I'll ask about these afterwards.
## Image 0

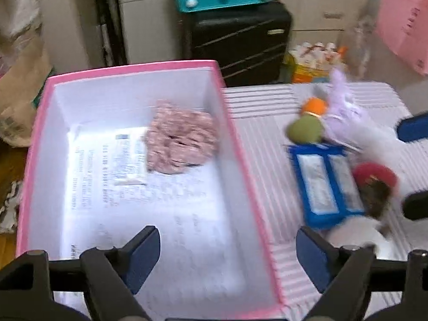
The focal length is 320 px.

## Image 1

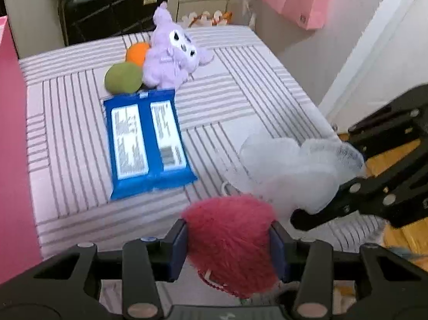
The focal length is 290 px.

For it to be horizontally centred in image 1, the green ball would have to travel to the right.
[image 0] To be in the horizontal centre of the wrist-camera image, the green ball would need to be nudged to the left.
